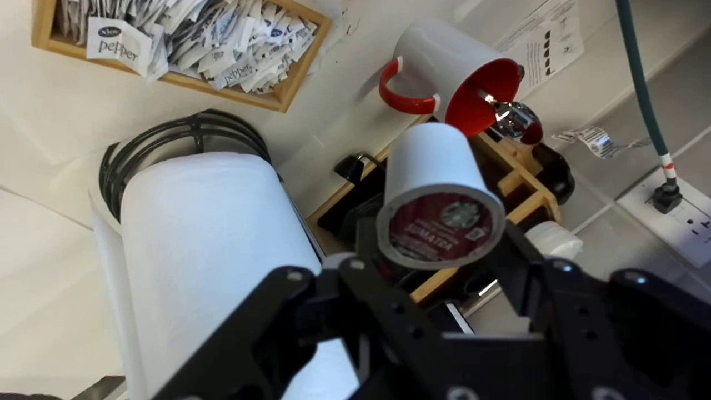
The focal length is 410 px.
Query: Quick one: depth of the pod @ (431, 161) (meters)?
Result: 0.150m
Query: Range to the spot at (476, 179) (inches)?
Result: 5.8in
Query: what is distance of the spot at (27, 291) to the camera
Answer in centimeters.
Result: 44.1cm
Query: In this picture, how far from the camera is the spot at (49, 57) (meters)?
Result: 0.301m
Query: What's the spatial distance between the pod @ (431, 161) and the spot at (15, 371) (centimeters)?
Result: 64.0cm
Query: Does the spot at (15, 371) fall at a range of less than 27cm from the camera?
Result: No
